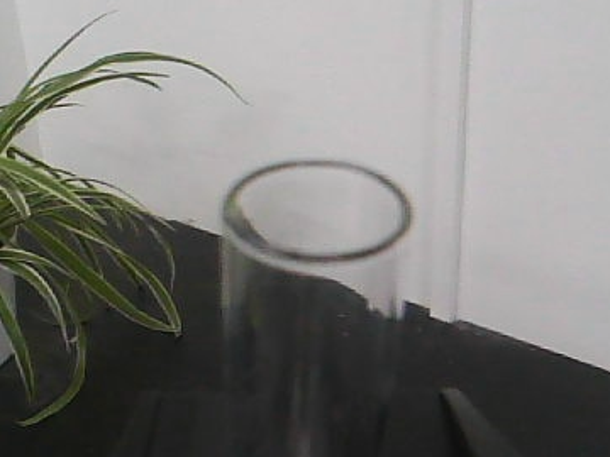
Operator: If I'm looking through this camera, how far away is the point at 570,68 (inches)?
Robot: around 28.6 in
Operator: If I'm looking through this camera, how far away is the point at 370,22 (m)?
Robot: around 0.838 m
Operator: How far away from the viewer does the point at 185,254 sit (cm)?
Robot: around 105.5 cm
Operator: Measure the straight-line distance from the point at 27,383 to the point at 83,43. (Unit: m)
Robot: around 0.628 m
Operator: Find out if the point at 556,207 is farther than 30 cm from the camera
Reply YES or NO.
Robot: YES
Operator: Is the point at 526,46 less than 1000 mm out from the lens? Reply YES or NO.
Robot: YES
